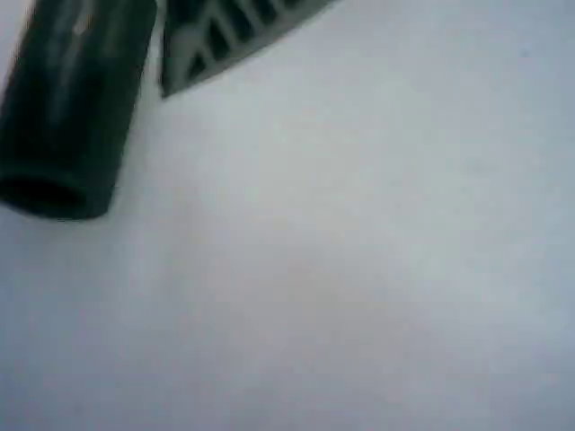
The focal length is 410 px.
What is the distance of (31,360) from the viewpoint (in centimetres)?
18.9

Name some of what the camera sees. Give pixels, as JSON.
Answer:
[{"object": "black sleeve", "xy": [76, 108]}]

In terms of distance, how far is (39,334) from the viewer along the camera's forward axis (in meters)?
0.186

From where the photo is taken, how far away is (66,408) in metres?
0.195

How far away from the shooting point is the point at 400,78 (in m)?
0.154

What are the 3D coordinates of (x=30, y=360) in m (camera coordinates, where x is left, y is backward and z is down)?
(0.117, -0.189, 0.070)

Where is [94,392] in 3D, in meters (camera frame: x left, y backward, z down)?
(0.088, -0.193, 0.087)

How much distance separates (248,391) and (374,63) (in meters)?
0.154

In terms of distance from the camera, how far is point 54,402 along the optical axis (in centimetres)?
19.5

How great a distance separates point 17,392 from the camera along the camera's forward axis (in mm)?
193

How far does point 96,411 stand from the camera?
19.6 cm

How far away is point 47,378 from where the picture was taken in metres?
0.191
